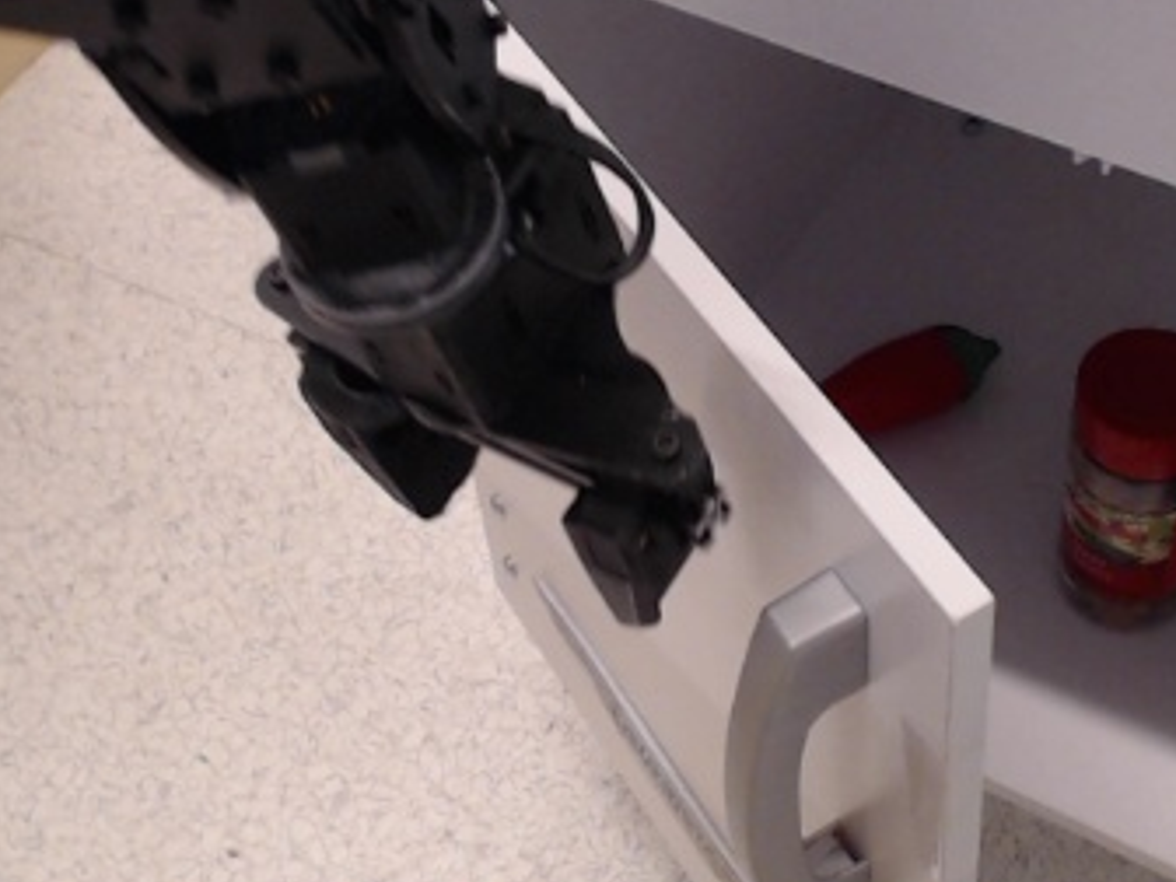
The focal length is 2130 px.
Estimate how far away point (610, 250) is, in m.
0.404
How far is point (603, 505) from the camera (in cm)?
39.4
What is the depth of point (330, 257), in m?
0.352
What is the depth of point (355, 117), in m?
0.333
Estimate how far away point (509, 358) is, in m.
0.385
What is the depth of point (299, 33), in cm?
29.7
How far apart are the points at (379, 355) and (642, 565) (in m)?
0.064
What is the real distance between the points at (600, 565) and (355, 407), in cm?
5.9
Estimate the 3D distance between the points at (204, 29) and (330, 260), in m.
0.067
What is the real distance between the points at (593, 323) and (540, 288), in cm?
1.7
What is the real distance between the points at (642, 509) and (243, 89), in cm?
10.9
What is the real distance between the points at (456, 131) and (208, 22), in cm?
5.1
